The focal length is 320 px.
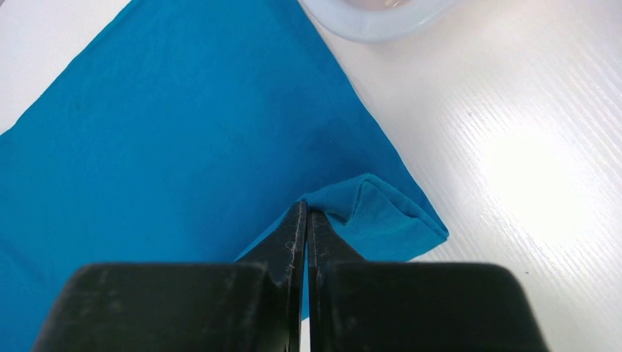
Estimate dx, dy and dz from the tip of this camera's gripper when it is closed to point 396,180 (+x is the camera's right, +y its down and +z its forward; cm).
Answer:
(6.6, -1.4, 9.1)

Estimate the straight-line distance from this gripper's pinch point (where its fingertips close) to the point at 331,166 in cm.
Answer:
11.0

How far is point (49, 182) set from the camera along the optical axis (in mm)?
351

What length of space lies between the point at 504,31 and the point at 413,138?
0.305ft

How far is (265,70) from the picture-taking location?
10.47 inches

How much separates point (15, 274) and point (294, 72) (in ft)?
1.363

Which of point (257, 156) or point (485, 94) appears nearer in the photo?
point (485, 94)

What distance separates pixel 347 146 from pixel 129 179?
0.735 ft

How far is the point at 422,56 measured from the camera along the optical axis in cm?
23.0

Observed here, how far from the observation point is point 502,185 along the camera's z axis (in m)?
0.221

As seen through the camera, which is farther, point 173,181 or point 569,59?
point 173,181

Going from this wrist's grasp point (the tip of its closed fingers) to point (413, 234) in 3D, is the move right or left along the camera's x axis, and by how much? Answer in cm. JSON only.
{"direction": "right", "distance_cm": 7.3}

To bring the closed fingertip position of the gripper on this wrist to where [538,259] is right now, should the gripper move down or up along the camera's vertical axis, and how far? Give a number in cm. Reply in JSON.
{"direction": "down", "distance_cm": 4.1}

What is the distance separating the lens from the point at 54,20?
0.333 meters

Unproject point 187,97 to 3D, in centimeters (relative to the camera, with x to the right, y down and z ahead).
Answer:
(-11.5, -7.4, 29.0)

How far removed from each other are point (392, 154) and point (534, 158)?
0.095 m

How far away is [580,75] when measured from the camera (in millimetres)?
204

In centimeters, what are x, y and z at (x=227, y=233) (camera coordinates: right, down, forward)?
(-7.7, 5.1, 28.8)

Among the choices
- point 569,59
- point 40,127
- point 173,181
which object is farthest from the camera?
point 40,127

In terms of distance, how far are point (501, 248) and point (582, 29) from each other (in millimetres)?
153

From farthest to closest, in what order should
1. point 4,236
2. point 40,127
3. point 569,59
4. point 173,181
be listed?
point 4,236, point 40,127, point 173,181, point 569,59

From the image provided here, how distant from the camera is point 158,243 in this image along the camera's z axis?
0.311 meters

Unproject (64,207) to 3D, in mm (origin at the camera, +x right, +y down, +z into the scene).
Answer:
(-275, 33, 347)

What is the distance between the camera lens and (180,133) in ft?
0.969

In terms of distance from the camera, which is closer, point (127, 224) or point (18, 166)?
point (127, 224)

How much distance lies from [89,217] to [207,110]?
18.5cm

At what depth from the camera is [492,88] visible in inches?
8.61
